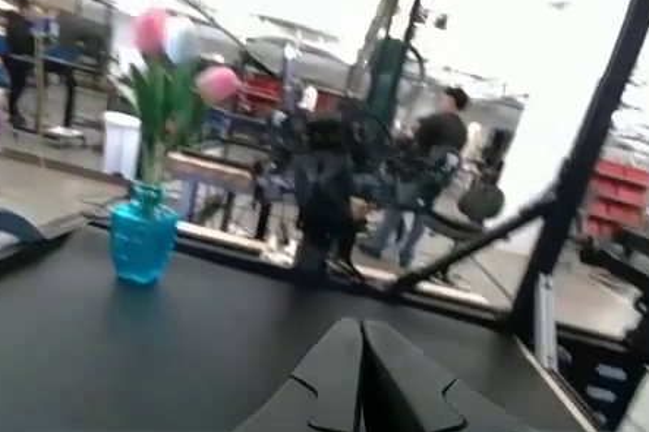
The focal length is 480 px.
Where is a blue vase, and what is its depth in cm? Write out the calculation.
Position in the image: (144, 221)
Edge pixels: (138, 283), (147, 185)
Span in the image = √((147 - 138)² + (283 - 185)²) = 98 px
Actual span ≈ 13.0 cm
Distance = focal length × actual span / span in the image = 480 × 13.0 / 98 = 63.7 cm
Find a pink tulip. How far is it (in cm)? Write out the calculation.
Position in the image: (216, 81)
Edge pixels: (199, 92), (234, 75)
Span in the image = √((234 - 199)² + (92 - 75)²) = 39 px
Actual span ≈ 4.3 cm
Distance = focal length × actual span / span in the image = 480 × 4.3 / 39 = 52.9 cm
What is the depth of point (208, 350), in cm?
52.1
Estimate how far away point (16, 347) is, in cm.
44.5
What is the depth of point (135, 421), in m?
0.390
